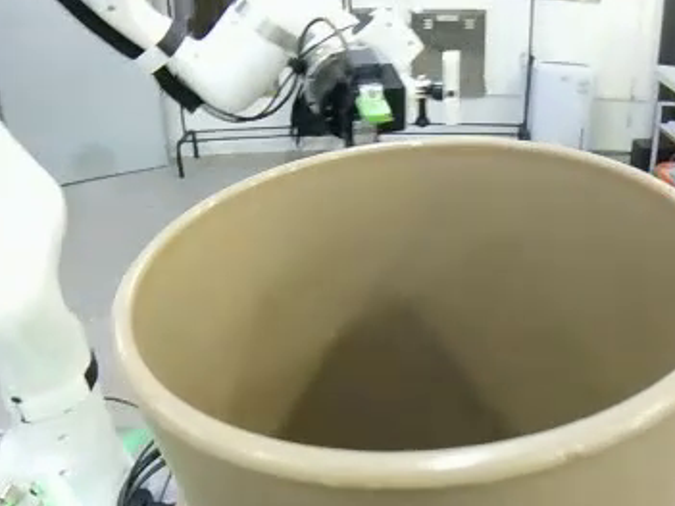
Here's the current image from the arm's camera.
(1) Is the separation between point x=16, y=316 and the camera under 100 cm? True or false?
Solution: True
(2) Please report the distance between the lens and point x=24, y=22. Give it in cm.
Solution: 371.7 cm
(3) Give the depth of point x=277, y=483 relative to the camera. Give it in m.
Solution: 0.063 m
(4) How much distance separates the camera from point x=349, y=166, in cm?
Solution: 12.3 cm
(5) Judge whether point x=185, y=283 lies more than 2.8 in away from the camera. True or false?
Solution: True
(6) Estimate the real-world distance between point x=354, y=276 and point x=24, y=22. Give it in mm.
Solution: 4281 mm
